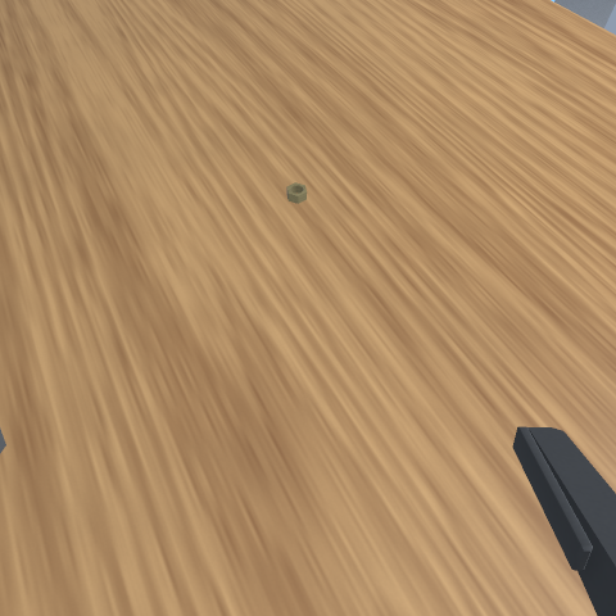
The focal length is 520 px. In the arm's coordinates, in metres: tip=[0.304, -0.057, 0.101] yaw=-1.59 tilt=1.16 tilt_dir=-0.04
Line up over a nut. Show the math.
Nut: at (297, 193)
Where the gripper would land if lowered straight down: (265, 539)
Gap right in the image ≈ 0.006 m
Gap up in the image ≈ 0.170 m
Image right, in the arm's axes = (cos(yaw), sin(yaw)) = (cos(-1.59), sin(-1.59)) = (-0.019, -1.000)
Image up, in the arm's axes = (-sin(yaw), cos(yaw)) = (1.000, -0.019)
Move = gap right × image right + gap up × image up = 0.006 × (-0.019, -1.000) + 0.170 × (1.000, -0.019) = (0.170, -0.009) m
Target = tip + move = (0.304, -0.057) + (0.170, -0.009) = (0.474, -0.066) m
Distance to move = √(0.170² + (-0.009)²) = 0.170 m
Lined up already (within 0.02 m)? 0.170 ≥ 0.02, so no
